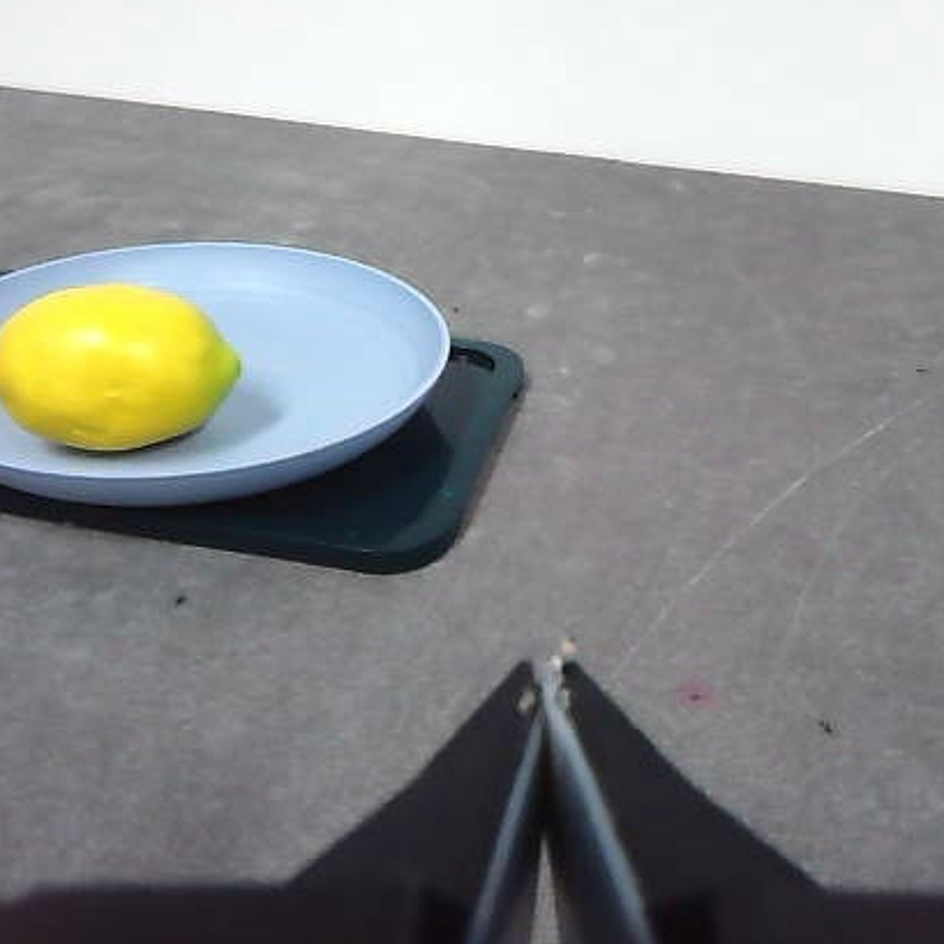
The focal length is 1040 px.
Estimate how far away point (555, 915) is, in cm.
24.1
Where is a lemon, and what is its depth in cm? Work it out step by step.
Location: (100, 368)
Edge pixels: (113, 285), (113, 448)
Size in the image = 448 - 285 = 163 px
True size: about 5.7 cm
Distance from the camera = focal length * true size / size in the image = 1040 * 5.7 / 163 = 36.4 cm
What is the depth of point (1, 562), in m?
0.334
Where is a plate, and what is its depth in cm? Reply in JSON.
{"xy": [340, 345], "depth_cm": 44.8}
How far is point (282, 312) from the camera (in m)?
0.469
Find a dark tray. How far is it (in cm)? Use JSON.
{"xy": [381, 513], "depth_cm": 36.1}
